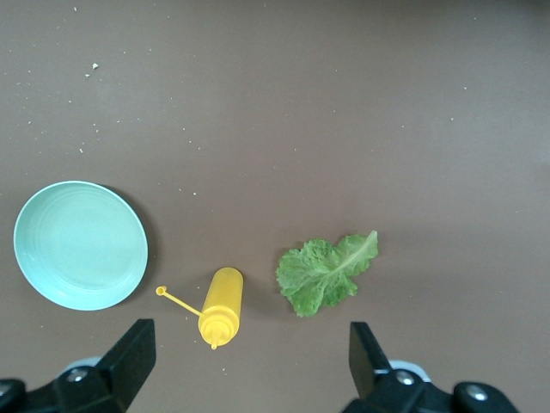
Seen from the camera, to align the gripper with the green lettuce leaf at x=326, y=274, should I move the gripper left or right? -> right
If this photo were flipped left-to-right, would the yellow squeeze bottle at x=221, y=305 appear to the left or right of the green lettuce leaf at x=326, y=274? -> right
